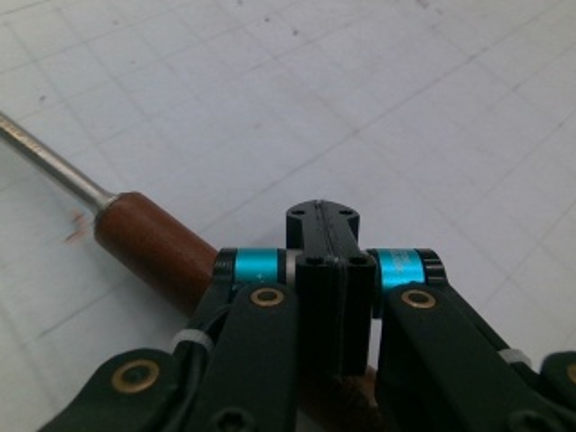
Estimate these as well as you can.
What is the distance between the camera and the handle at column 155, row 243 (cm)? 8.8 centimetres
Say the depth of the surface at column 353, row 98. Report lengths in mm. 159 millimetres
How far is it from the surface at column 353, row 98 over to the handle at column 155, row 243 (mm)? 105 millimetres
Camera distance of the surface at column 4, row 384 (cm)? 9.5 centimetres
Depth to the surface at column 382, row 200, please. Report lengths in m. 0.137 metres
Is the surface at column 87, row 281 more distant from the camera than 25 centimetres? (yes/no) no
